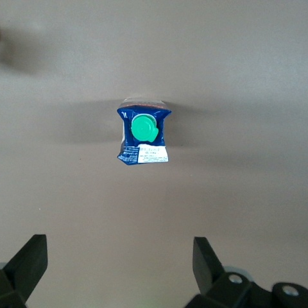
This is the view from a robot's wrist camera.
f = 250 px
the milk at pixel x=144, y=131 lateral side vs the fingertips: Right.
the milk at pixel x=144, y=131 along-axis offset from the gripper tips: 15.2 centimeters.
